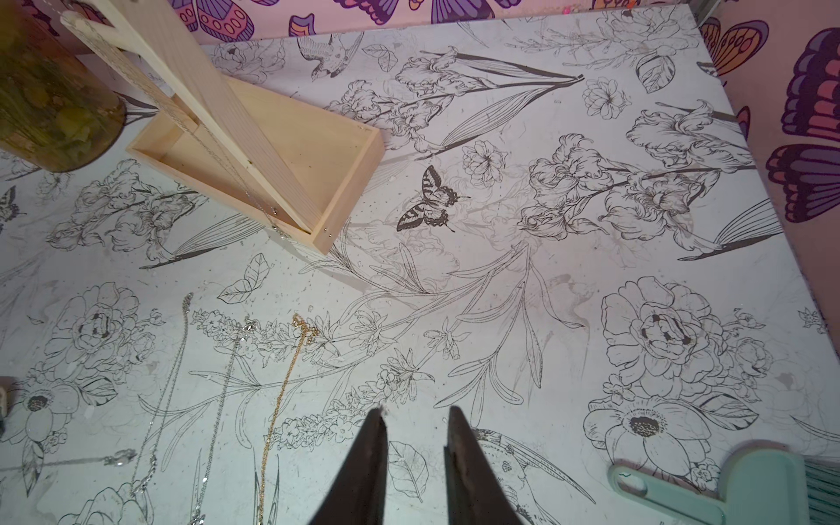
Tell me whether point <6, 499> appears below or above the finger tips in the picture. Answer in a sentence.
Point <6, 499> appears below the finger tips in the picture.
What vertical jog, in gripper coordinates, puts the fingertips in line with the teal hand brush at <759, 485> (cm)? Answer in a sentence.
It's 16.1 cm down in the gripper's frame.
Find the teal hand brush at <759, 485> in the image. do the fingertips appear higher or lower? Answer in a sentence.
In the image, the fingertips appear higher than the teal hand brush at <759, 485>.
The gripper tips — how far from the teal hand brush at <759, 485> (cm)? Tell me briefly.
Something like 31.9 cm.
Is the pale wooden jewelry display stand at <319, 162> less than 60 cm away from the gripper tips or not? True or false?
true
